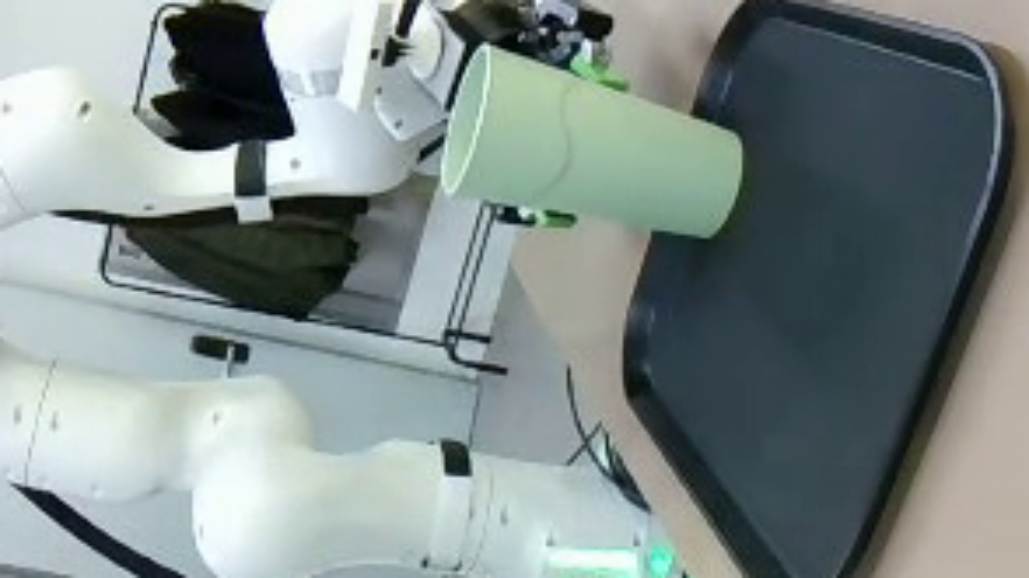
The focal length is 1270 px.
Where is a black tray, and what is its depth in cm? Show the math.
Position in the image: (792, 334)
Opposite edges: (725, 546), (892, 22)
Span in pixels = √((892 - 725)² + (546 - 22)²) = 550 px
Real span ≈ 26.6 cm
Distance from the camera = focal length × real span / span in pixels = 1270 × 26.6 / 550 = 61.4 cm
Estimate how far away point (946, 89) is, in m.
0.525
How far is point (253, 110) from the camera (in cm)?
390.4
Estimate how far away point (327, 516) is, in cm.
100.9
